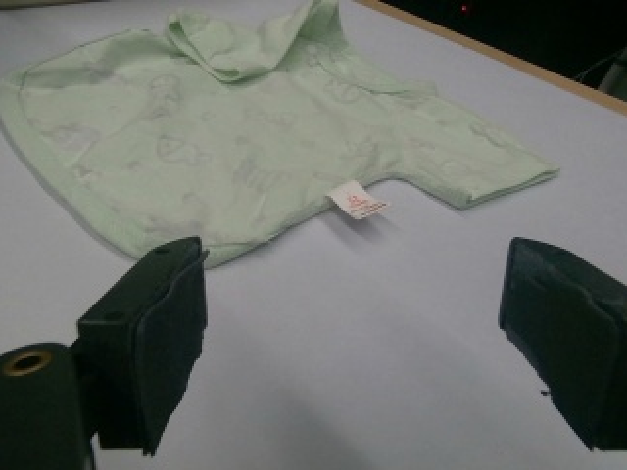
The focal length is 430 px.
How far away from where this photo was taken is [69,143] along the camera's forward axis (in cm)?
21.6

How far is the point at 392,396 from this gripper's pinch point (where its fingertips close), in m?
0.06

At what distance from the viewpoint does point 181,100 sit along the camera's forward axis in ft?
0.84

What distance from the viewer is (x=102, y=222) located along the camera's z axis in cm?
18.0

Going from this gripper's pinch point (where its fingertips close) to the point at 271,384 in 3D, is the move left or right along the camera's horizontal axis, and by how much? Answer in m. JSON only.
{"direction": "left", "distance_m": 0.023}

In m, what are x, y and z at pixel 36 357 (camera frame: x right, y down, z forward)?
(-0.041, 0.018, 0.062)

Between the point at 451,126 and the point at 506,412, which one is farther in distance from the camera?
the point at 451,126

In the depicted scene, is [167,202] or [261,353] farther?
[167,202]

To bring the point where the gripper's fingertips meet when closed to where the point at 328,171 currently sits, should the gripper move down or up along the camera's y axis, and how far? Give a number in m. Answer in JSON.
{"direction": "up", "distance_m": 0.040}

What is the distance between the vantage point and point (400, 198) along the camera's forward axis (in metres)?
0.22

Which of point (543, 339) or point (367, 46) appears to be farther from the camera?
point (367, 46)

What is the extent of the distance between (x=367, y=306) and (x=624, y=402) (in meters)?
0.11

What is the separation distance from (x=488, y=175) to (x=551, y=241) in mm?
55

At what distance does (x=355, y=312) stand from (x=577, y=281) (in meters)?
0.10

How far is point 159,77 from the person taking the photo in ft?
0.91

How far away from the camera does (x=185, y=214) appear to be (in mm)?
186

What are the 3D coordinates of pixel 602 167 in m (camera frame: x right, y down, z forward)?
(0.189, -0.044, 0.275)

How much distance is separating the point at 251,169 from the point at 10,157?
0.12 m

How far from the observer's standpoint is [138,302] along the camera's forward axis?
0.222 feet

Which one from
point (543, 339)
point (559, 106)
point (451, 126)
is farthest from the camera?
point (559, 106)

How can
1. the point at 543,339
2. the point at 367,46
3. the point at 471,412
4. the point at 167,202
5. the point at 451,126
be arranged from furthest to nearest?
the point at 367,46, the point at 451,126, the point at 167,202, the point at 471,412, the point at 543,339

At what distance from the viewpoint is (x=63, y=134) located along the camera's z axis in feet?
0.73

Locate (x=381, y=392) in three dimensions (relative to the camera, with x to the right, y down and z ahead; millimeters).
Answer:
(23, 53, 143)

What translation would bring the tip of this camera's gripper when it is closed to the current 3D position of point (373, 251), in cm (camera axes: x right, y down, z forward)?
(1.7, 0.1, 7.9)

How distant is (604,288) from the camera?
2.84 inches
